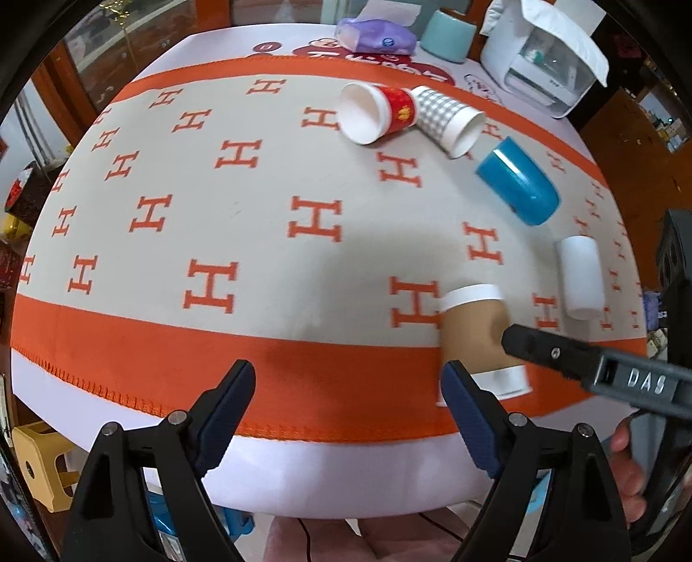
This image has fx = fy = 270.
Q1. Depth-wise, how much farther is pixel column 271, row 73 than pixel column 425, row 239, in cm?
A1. 5.2 centimeters

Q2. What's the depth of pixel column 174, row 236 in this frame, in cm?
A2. 20.3 centimeters

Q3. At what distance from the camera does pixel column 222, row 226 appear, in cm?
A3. 21.2 centimeters

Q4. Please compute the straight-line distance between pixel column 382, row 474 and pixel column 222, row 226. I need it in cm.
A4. 24.9 centimeters

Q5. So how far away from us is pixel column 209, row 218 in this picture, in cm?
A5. 21.2 centimeters

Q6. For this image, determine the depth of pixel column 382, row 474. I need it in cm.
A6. 17.5 centimeters

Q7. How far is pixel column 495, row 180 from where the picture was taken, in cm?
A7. 25.3 centimeters

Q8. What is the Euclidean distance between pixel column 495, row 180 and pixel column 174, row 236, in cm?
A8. 34.2 centimeters

